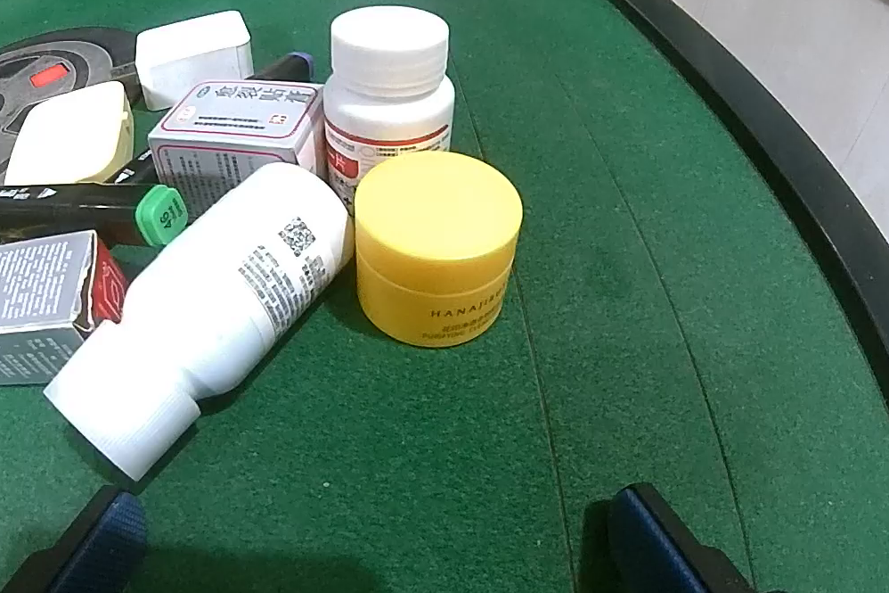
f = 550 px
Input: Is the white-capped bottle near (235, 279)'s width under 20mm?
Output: no
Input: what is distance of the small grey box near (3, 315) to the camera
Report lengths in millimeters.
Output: 112mm
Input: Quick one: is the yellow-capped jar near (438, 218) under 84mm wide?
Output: yes
